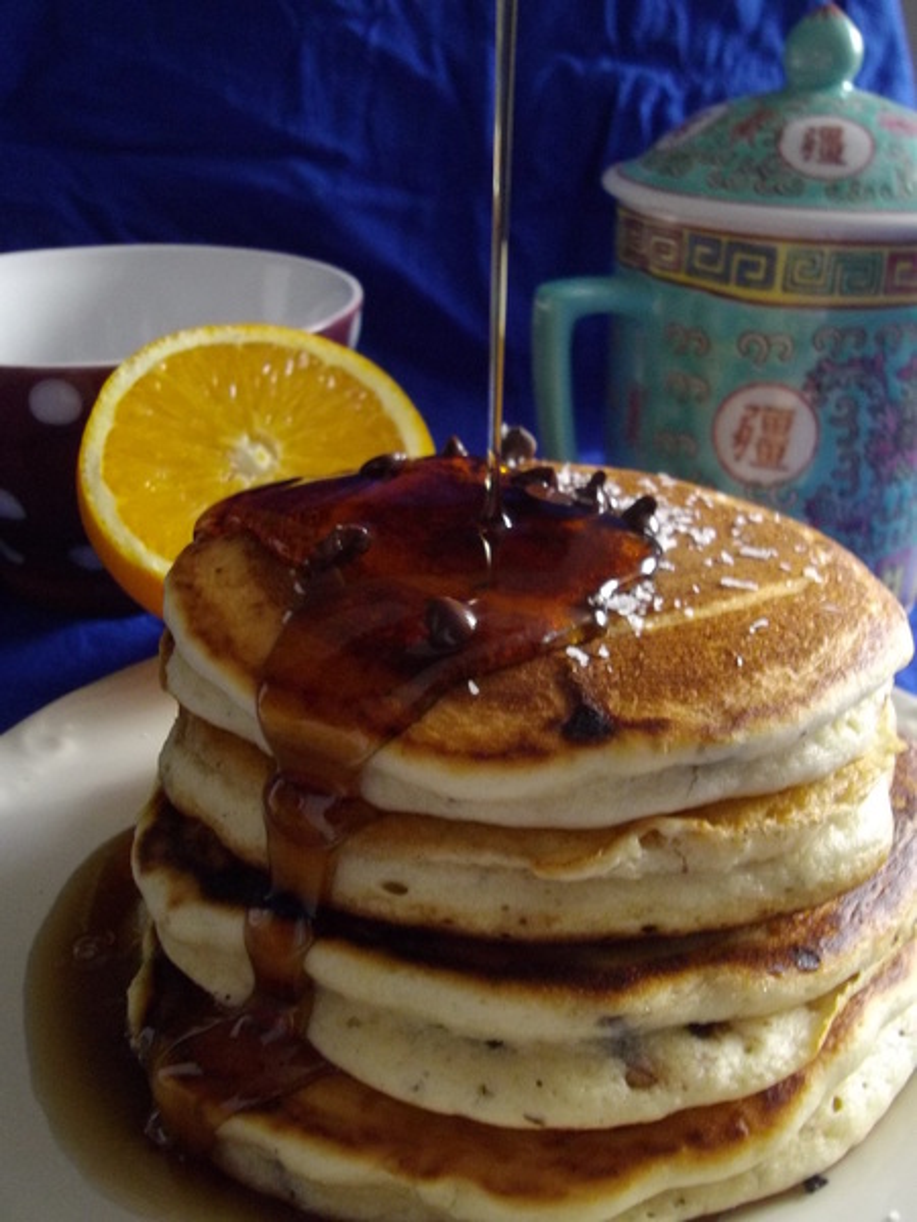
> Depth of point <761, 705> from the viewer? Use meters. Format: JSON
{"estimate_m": 0.280}
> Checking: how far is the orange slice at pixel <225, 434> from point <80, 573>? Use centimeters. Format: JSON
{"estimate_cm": 6.3}
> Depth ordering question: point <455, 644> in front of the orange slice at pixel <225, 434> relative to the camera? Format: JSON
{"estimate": true}
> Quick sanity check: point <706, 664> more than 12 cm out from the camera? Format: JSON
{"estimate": true}
